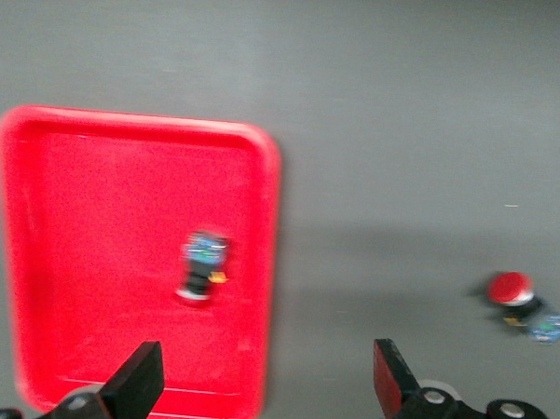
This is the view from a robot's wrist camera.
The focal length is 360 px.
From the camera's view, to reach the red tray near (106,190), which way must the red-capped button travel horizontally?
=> Left.
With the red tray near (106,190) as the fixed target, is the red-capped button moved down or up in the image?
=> Up.
